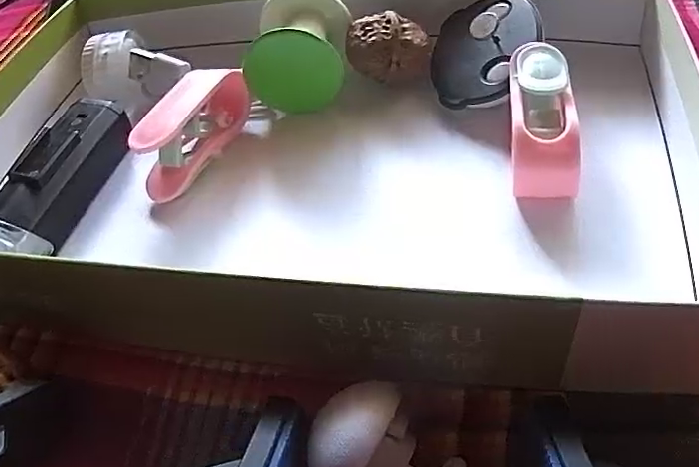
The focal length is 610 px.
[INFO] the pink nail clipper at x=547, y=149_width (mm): 18
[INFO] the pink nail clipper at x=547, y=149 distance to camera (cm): 15.2
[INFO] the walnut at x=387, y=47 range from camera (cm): 18.8
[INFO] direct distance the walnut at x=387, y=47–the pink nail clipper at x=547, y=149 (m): 0.068
